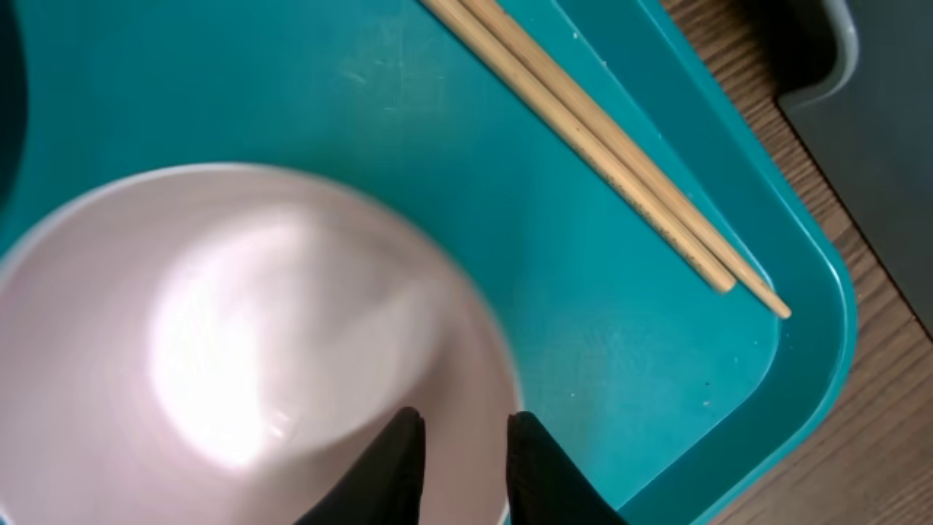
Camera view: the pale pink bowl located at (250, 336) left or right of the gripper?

Left

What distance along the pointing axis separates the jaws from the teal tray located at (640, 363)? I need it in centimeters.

Around 6.1 centimeters

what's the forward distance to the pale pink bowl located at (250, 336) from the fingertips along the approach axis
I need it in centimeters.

Around 4.5 centimeters

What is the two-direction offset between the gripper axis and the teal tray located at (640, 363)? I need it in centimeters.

Right: 6.1 centimeters and down: 3.1 centimeters

